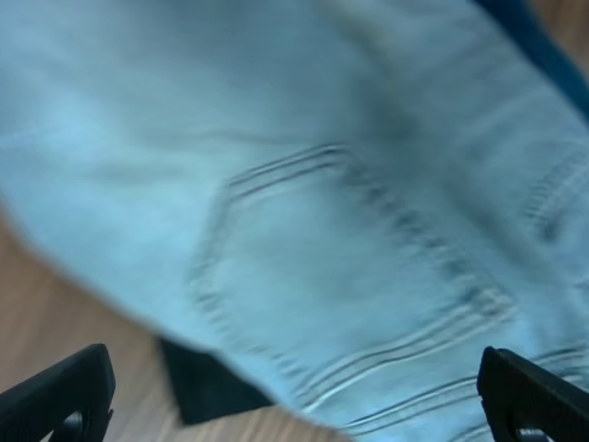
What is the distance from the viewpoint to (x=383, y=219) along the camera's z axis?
19.9 cm

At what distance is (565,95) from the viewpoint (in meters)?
0.256

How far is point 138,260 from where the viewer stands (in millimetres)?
233

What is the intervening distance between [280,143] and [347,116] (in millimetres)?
38

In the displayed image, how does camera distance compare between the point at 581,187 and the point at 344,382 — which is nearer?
the point at 581,187

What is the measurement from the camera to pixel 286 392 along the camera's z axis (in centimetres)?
24.0

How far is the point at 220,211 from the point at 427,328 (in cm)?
12.5

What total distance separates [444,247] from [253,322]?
113 millimetres

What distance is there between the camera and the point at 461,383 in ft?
0.665

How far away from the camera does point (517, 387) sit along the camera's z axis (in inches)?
3.11

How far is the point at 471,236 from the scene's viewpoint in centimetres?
18.9

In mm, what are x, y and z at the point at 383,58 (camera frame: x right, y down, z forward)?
(47, -85, 207)

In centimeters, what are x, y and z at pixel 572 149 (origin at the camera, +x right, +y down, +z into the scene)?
(13.7, -3.5, 19.2)

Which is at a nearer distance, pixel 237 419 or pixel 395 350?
pixel 395 350

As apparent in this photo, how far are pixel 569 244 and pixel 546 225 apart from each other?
0.014m

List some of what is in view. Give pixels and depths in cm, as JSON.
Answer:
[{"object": "stitched back pocket", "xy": [345, 264], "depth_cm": 20.7}]

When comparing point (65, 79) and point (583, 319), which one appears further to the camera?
point (65, 79)

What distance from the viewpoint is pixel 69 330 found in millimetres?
289
